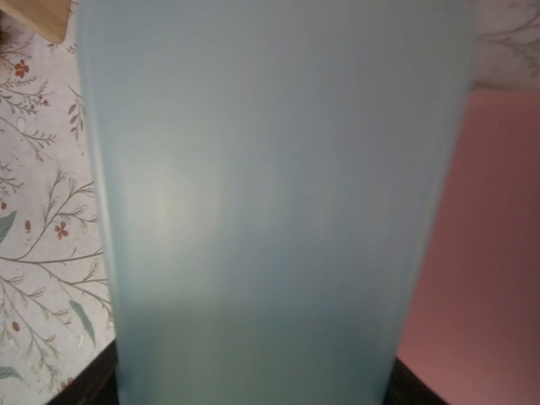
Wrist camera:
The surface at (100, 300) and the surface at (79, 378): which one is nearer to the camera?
Between the surface at (100, 300) and the surface at (79, 378), the one that comes first in depth is the surface at (79, 378).
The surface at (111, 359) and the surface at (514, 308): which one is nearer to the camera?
Between the surface at (111, 359) and the surface at (514, 308), the one that comes first in depth is the surface at (111, 359).
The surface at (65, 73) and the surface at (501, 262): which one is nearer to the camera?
Between the surface at (65, 73) and the surface at (501, 262), the one that comes first in depth is the surface at (501, 262).
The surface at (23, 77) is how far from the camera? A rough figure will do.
The z-distance from the camera to the surface at (23, 77) is 6 in.
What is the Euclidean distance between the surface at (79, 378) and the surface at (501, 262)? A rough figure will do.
A string stretched from the surface at (79, 378) to the surface at (501, 262) would measure 7 in.
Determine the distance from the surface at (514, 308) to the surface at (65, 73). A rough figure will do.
The surface at (65, 73) lies at a distance from the surface at (514, 308) of about 12 in.
